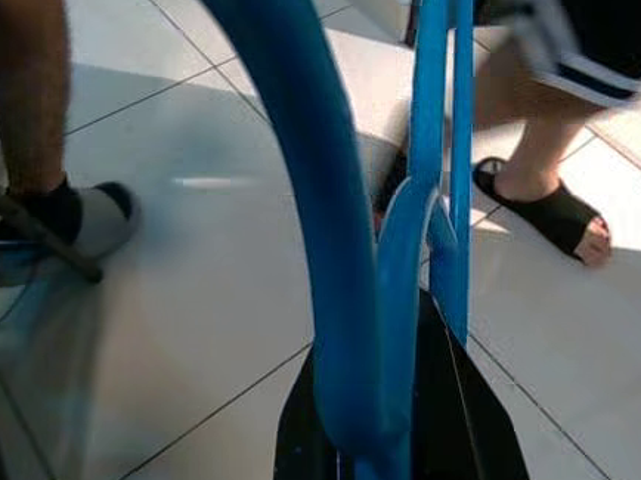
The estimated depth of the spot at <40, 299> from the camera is 0.866 m.
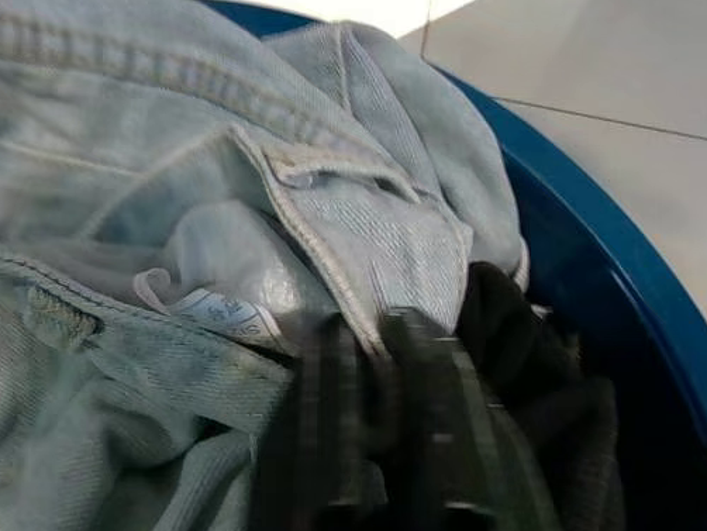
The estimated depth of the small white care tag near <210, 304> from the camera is 0.108 m.
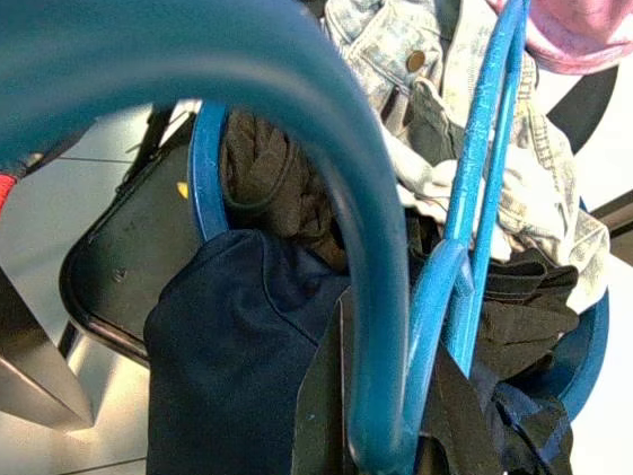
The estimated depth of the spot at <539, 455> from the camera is 0.239 m.
